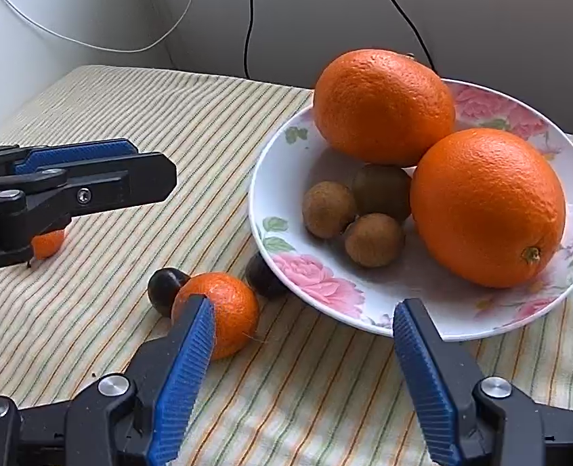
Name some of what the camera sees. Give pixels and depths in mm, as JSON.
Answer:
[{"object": "small tangerine", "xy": [229, 305], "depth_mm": 166}, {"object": "flowered white plate", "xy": [317, 281], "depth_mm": 171}]

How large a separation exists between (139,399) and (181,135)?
0.252m

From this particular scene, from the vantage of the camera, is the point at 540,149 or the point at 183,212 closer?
the point at 540,149

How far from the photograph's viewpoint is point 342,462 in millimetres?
143

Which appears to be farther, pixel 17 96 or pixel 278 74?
pixel 278 74

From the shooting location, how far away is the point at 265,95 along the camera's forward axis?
0.318 meters

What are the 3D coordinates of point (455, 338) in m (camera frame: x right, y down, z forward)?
(0.060, 0.038, 0.137)

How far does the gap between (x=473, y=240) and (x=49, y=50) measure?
51.5 cm

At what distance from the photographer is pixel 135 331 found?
0.659ft

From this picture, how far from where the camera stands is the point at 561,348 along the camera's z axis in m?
0.152

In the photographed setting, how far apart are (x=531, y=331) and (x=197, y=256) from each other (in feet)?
0.573

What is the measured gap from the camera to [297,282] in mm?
167

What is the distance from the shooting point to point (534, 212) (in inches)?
5.10

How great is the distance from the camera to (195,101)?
327 mm

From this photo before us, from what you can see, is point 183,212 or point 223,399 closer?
point 223,399

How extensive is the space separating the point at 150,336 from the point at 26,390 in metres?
0.081

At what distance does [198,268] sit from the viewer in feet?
0.725

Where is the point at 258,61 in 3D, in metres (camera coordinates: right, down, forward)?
(-0.039, -0.230, 0.529)
